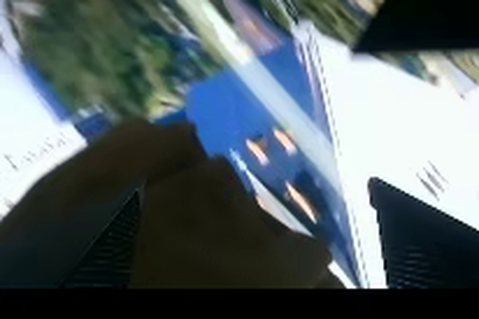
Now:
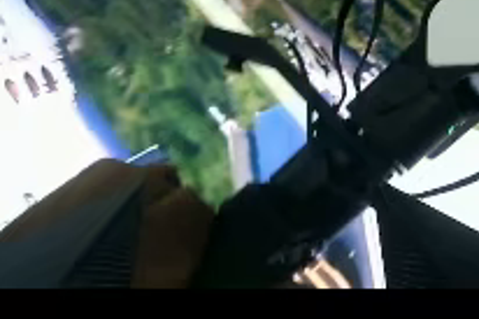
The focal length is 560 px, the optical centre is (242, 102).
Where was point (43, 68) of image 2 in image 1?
out of view
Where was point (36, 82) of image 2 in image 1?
out of view
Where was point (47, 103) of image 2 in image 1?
out of view
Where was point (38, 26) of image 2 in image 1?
out of view
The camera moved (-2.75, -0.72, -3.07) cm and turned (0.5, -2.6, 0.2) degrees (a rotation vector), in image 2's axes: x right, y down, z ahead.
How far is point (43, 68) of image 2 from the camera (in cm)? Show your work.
In image 1: out of view, so can't triangulate
Depth ≈ 43.8 cm
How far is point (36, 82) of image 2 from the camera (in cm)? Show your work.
In image 1: out of view, so can't triangulate
Depth ≈ 43.0 cm
